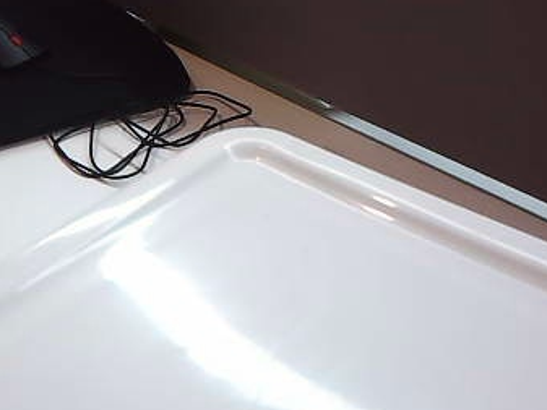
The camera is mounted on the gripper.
(1) How far away from the viewer does the point at [411, 389] sit, in m? No need to be exact. Format: JSON
Solution: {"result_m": 0.41}
(2) I want to know how far the point at [526, 153] is from the camera. Answer in m. No need to be exact. Format: JSON
Solution: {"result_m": 0.52}
(3) Give me the range from the camera to the point at [404, 170]. Answer in m. No need to be exact. Format: JSON
Solution: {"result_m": 0.59}
